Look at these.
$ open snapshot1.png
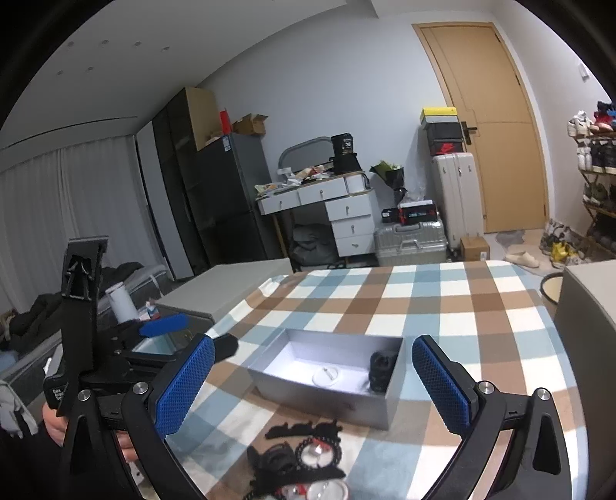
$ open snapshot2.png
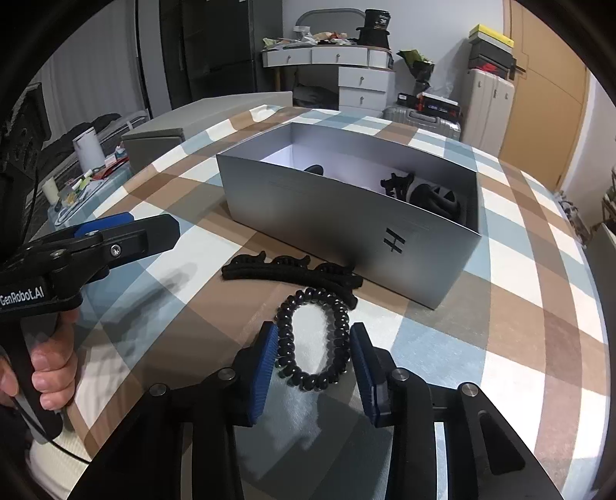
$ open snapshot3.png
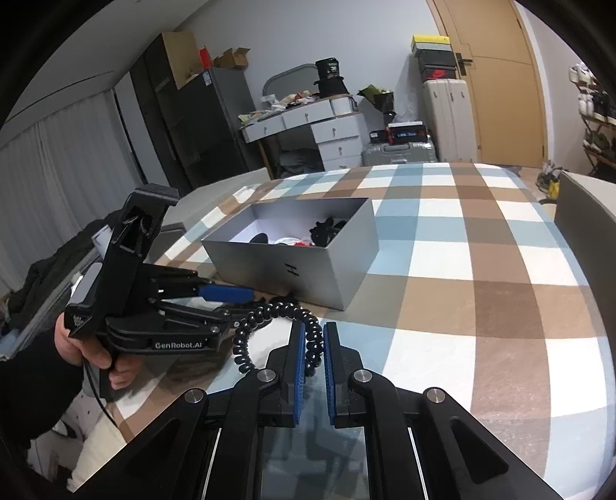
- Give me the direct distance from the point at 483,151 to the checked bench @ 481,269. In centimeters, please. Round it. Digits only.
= 213
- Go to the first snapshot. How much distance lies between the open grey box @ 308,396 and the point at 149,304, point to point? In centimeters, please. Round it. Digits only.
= 124
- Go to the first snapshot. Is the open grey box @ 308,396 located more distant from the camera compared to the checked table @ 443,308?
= No
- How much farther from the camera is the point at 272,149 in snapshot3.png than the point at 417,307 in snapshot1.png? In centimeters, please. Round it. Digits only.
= 168
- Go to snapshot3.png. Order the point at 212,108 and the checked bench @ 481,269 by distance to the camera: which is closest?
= checked bench @ 481,269
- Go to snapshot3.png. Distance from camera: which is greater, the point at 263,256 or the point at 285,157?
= point at 285,157
